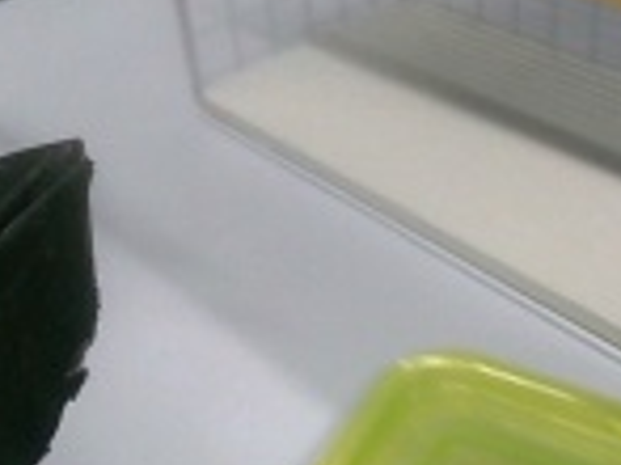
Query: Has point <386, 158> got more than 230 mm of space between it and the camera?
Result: Yes
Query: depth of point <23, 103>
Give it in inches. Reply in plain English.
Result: The camera is separated from point <23, 103> by 20.1 in.
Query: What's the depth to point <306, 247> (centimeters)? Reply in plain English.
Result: The depth of point <306, 247> is 39.3 cm.
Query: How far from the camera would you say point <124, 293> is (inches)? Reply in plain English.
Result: In this image, the depth of point <124, 293> is roughly 14.9 in.
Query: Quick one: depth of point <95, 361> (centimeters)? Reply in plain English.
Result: The z-distance from the camera to point <95, 361> is 35.1 cm.
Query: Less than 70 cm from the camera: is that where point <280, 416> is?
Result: Yes
